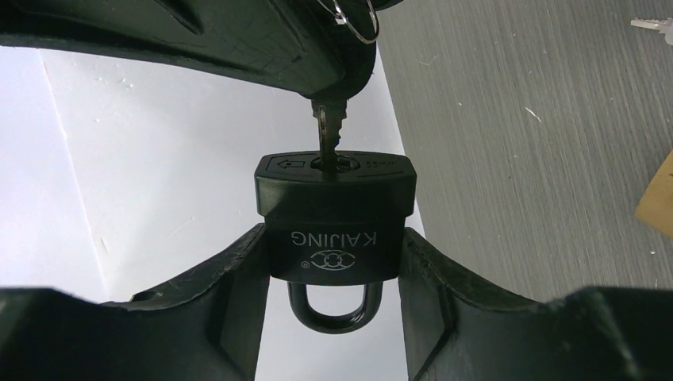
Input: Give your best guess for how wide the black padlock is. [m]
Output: 0.051 metres
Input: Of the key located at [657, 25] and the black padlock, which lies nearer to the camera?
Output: the black padlock
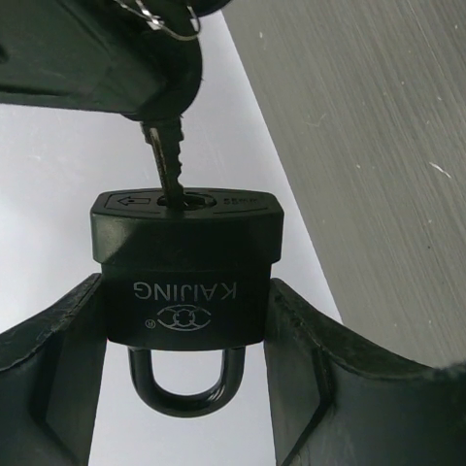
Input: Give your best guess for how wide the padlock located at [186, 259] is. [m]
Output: 0.050 metres
